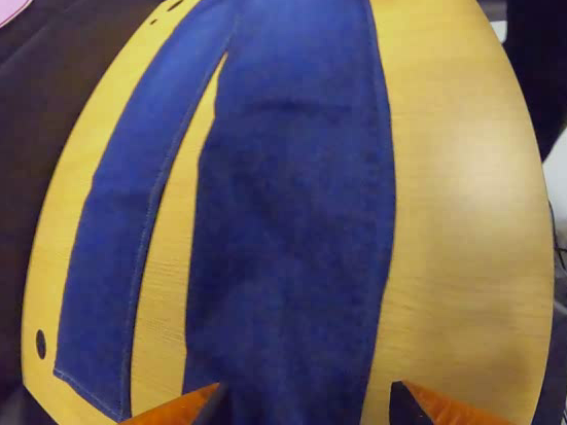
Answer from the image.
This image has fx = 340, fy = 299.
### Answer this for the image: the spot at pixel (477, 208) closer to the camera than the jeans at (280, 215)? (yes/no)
Yes

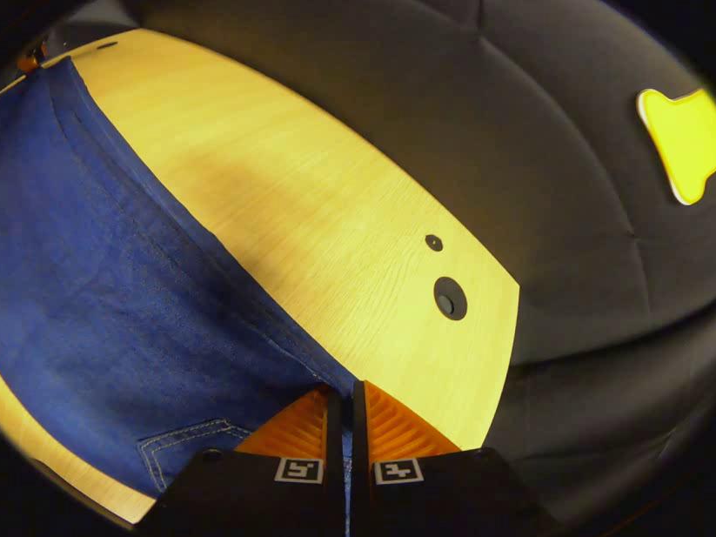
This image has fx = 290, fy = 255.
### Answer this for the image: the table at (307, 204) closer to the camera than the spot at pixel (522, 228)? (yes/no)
Yes

